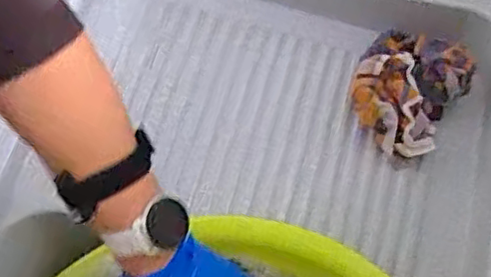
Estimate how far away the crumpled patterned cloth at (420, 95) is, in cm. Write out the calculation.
Edge pixels: (453, 41), (385, 154)
True size ≈ 14.0 cm
Size in pixels = sqrt((453 - 385)^2 + (154 - 41)^2) = 132 px
Focal length ≈ 620 px
Distance from the camera = focal length * true size / size in pixels = 620 * 14.0 / 132 = 65.8 cm
